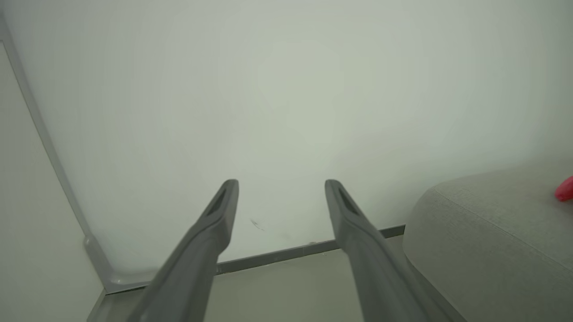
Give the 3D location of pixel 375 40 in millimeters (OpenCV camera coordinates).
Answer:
(258, -383, 619)

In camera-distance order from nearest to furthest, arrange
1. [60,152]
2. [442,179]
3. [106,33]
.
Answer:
[106,33] < [60,152] < [442,179]

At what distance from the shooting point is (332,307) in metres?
0.651

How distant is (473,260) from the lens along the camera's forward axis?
44.5 centimetres

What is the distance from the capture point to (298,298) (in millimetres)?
684

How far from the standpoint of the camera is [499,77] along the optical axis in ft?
2.392

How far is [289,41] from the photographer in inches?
22.88

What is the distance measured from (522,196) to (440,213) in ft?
0.544

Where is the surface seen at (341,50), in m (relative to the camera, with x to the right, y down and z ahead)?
(0.156, -0.346, 0.614)

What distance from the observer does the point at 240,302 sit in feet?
2.231

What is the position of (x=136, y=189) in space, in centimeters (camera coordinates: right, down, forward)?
(-45.0, 5.5, 63.9)

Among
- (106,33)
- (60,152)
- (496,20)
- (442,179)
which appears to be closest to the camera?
(106,33)

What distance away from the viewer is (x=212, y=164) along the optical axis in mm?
661

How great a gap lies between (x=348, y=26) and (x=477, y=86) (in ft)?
1.730

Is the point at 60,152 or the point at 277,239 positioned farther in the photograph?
the point at 277,239

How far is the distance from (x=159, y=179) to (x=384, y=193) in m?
0.777

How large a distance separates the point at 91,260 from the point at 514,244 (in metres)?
1.051

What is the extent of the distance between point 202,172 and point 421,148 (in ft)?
2.517

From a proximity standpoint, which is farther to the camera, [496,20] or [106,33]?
[496,20]

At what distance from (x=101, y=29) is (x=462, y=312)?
108.8 centimetres

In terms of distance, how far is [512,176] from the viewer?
53.4 centimetres

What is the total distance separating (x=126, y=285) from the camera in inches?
26.15
